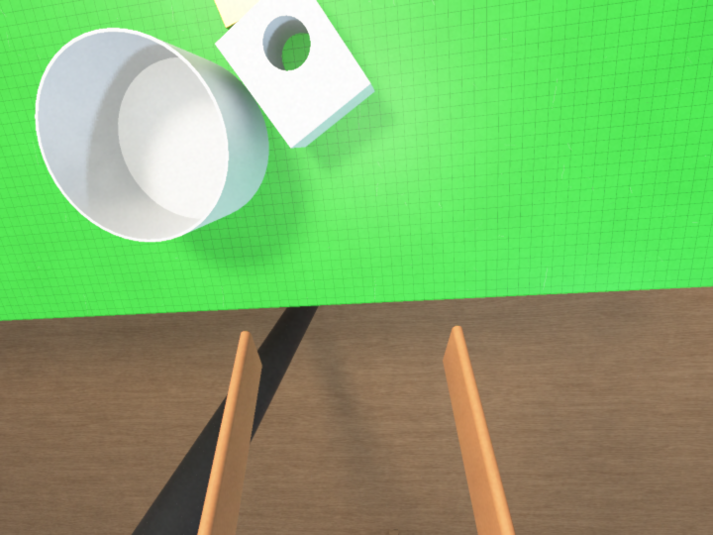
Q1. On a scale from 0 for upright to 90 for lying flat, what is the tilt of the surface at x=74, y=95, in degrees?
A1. 0°

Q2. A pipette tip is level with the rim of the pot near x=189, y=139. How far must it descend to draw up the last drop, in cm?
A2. 8.1 cm

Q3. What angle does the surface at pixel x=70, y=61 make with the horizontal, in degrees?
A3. 90°

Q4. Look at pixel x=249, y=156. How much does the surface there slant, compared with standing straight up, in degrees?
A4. 0°

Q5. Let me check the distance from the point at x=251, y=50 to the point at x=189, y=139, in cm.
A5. 10.7 cm

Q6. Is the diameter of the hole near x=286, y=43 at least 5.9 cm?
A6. No

